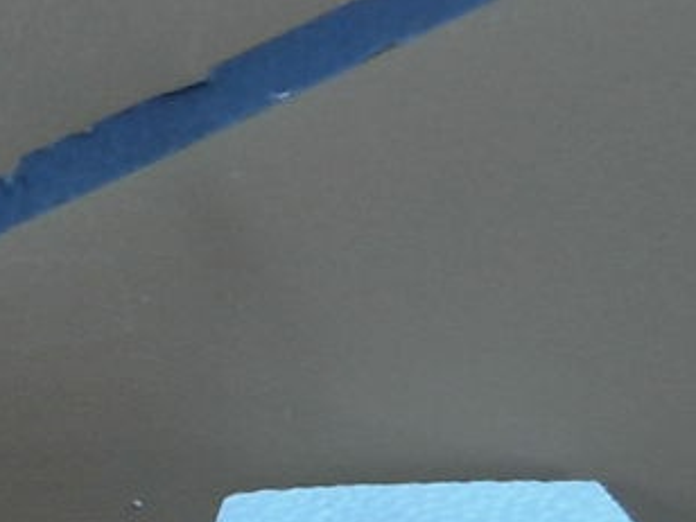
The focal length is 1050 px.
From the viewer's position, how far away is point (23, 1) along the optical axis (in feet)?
0.550

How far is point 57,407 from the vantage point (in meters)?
0.173

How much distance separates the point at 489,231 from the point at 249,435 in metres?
0.051

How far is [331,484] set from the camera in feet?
0.573

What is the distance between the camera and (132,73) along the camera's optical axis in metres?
0.169

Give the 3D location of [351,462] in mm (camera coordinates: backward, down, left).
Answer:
(-175, 33, -1)

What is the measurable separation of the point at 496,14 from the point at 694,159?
40 millimetres

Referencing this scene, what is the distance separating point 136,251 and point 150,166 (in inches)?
0.56

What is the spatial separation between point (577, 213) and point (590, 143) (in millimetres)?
12

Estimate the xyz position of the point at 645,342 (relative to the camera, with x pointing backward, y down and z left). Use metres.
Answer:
(-0.174, 0.013, -0.049)

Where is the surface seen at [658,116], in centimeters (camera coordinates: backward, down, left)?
(-17.1, -2.4, -5.1)

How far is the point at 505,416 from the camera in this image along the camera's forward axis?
174mm

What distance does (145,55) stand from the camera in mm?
169

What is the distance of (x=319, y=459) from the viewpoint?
17.5cm

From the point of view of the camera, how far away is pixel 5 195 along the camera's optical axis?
17.0cm

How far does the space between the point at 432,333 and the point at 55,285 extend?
2.43 inches

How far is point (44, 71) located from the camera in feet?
0.554

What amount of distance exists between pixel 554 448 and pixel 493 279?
3.0 centimetres
